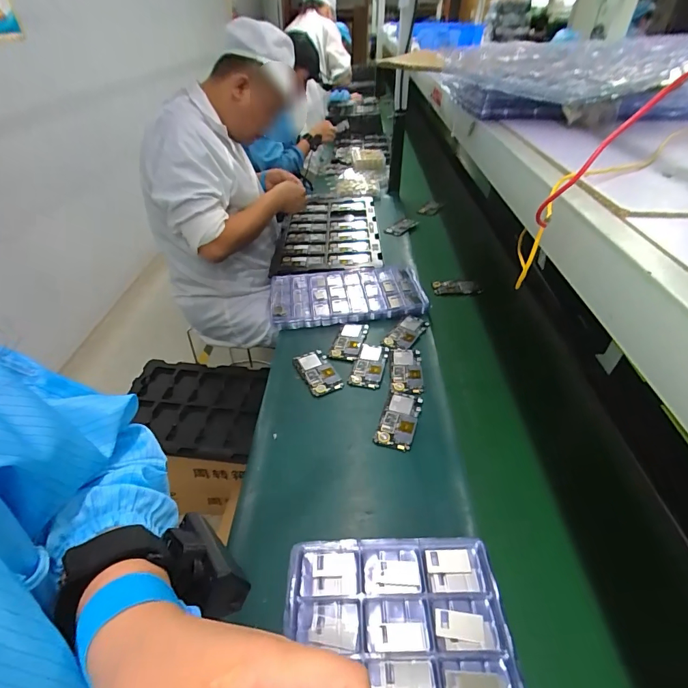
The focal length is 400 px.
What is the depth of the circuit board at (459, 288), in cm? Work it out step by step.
Endpoints: (432, 288), (480, 288)
Physical span ≈ 11.8 cm
Span in the image = 480 − 432 = 48 px
Depth = focal length × physical span / span in the image = 400 × 11.8 / 48 = 98.3 cm
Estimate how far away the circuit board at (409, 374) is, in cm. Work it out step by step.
Endpoints: (407, 349), (407, 393)
Physical span ≈ 8.8 cm
Span in the image = 393 − 349 = 44 px
Depth = focal length × physical span / span in the image = 400 × 8.8 / 44 = 80.0 cm
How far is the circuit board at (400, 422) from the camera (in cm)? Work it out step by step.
Endpoints: (405, 394), (391, 447)
Physical span ≈ 9.9 cm
Span in the image = √((405 − 391)² + (447 − 394)²) = 55 px
Depth = focal length × physical span / span in the image = 400 × 9.9 / 55 = 72.0 cm
